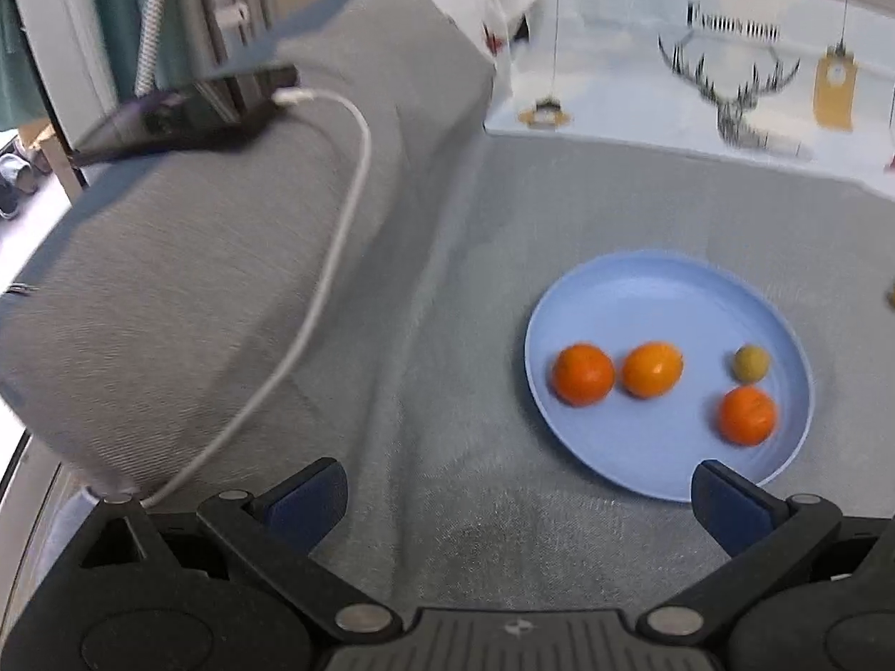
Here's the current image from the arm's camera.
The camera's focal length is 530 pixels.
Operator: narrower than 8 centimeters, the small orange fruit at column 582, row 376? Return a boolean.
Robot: True
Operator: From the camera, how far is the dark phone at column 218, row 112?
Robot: Around 22.6 centimeters
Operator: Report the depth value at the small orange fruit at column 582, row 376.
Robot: Around 30.5 centimeters
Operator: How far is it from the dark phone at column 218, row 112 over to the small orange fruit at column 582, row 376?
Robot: Around 25.2 centimeters
